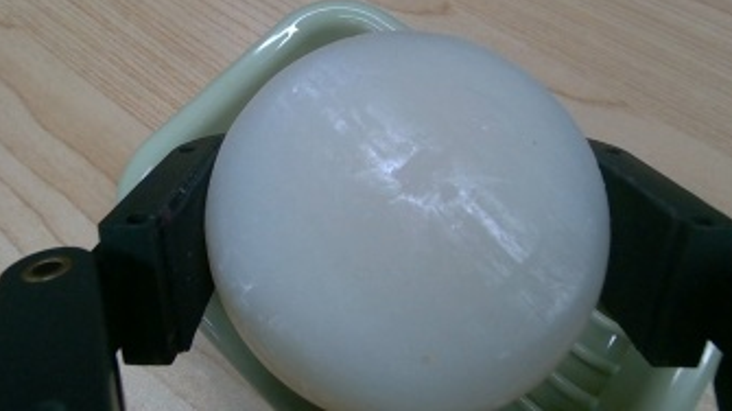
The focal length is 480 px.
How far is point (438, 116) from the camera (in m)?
0.071
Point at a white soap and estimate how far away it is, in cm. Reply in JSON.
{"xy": [407, 208], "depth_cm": 6.7}
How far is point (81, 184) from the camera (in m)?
0.140
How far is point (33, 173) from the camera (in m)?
0.142
